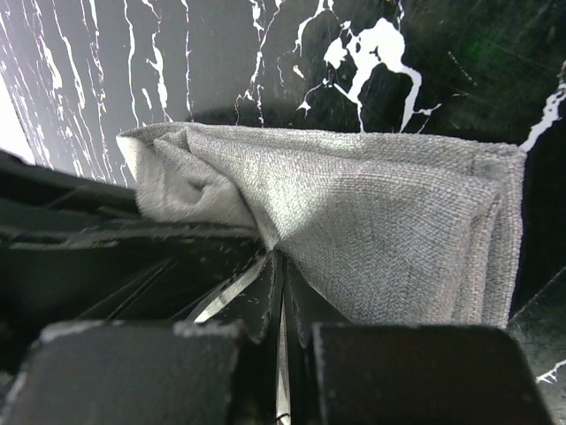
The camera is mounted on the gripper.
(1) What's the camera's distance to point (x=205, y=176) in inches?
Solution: 5.3 in.
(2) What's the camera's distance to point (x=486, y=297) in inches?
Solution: 3.5 in.
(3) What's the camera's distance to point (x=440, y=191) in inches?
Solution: 3.2 in.
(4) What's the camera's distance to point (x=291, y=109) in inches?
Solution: 4.6 in.
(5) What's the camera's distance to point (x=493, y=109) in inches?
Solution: 3.0 in.
